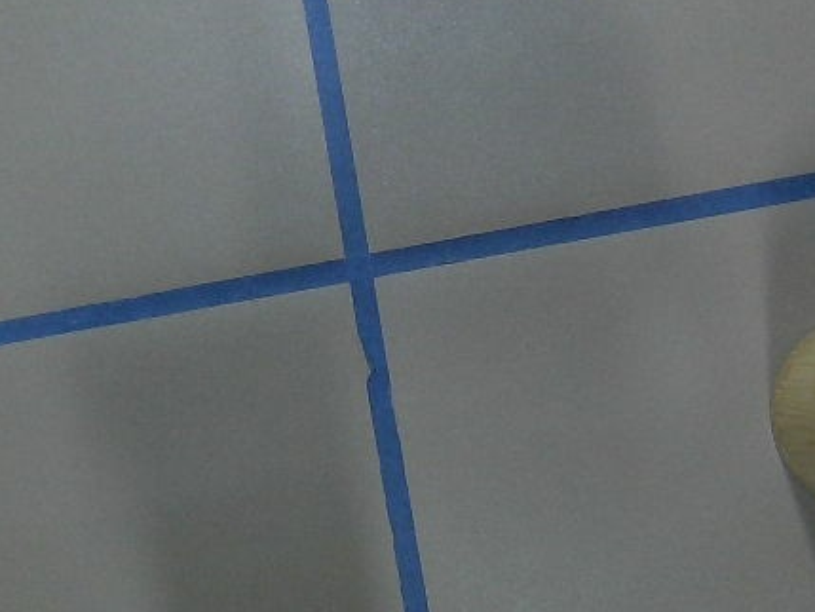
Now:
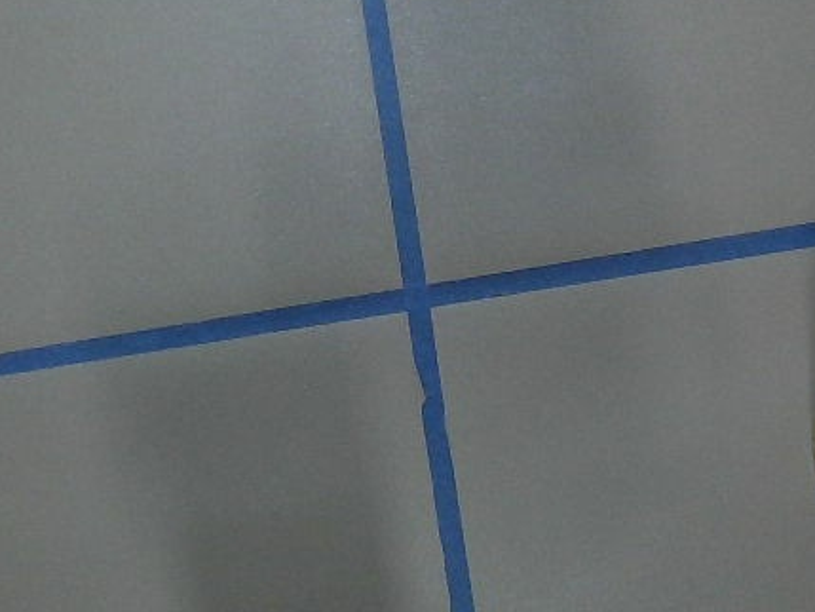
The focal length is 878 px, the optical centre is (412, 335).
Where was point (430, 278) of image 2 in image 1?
[372, 247]
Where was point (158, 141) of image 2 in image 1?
[86, 108]
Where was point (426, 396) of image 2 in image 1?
[371, 369]
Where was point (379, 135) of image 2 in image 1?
[316, 98]
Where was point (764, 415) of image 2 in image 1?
[720, 382]
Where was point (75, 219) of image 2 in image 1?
[1, 192]
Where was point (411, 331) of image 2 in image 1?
[354, 302]
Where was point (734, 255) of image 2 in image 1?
[687, 217]
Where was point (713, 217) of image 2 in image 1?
[665, 178]
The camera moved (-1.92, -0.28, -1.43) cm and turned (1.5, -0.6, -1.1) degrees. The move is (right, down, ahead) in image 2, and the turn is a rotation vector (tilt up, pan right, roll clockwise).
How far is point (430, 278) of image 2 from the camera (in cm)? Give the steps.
Same point in image 1: (372, 247)
Lens distortion: small
Corrected for the turn = (372, 247) rotated by (-1.5, 0.6, 1.1) degrees = (383, 270)
Parallax in x = 383 - 430 = -47 px
Pixels from centre = 383 - 412 = -29 px
Depth = (focal length * move right - pixels from centre * move ahead) / parallax = (878 * (-1.92) - (-29) * (-1.43)) / (-47) = (-1685.76 - 41.47) / (-47) = -1727.23 / (-47) = 36.7 cm
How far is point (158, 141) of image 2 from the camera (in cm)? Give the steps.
Same point in image 1: (86, 108)
Lens distortion: small
Corrected for the turn = (86, 108) rotated by (-1.5, 0.6, 1.1) degrees = (103, 127)
Parallax in x = 103 - 158 = -55 px
Pixels from centre = 103 - 412 = -309 px
Depth = (focal length * move right - pixels from centre * move ahead) / parallax = (878 * (-1.92) - (-309) * (-1.43)) / (-55) = (-1685.76 - 441.87) / (-55) = -2127.63 / (-55) = 38.7 cm
